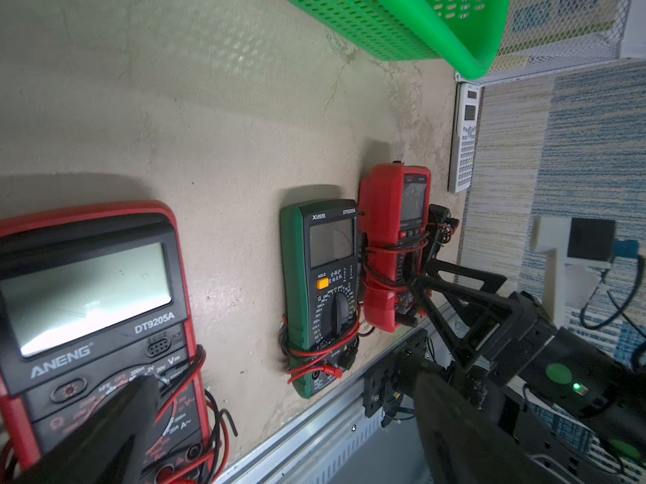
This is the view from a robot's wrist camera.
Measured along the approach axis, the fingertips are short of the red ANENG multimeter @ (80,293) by 3.5 cm.
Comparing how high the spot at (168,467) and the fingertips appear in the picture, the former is lower.
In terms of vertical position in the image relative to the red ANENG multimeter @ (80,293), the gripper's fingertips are further down.
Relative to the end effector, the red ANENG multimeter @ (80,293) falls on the left.
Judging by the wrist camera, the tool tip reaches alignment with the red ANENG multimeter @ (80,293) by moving up.
